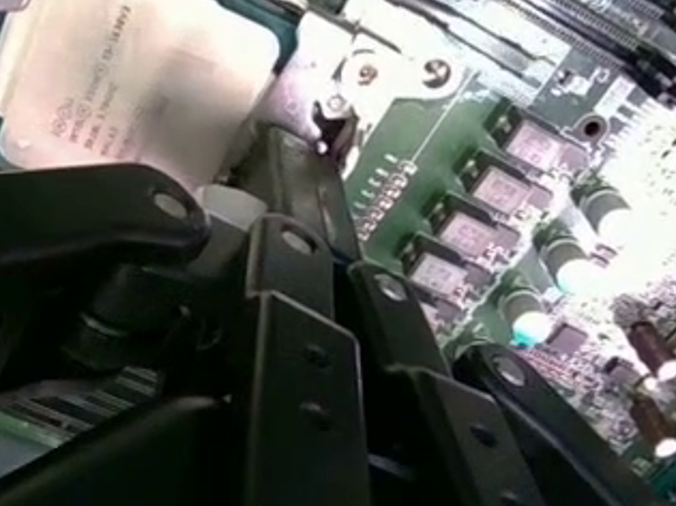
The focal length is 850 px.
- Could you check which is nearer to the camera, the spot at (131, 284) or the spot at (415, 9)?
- Between the spot at (415, 9) and the spot at (131, 284), the nearer to the camera turns out to be the spot at (131, 284).
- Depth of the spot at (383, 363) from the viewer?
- The camera sees the spot at (383, 363) at a depth of 11.0 cm.
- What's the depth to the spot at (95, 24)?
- The spot at (95, 24) appears at a camera distance of 13.7 cm.
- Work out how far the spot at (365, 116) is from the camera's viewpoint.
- The spot at (365, 116) sits 15.5 cm from the camera.
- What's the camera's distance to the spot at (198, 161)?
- The camera is separated from the spot at (198, 161) by 15.3 cm.
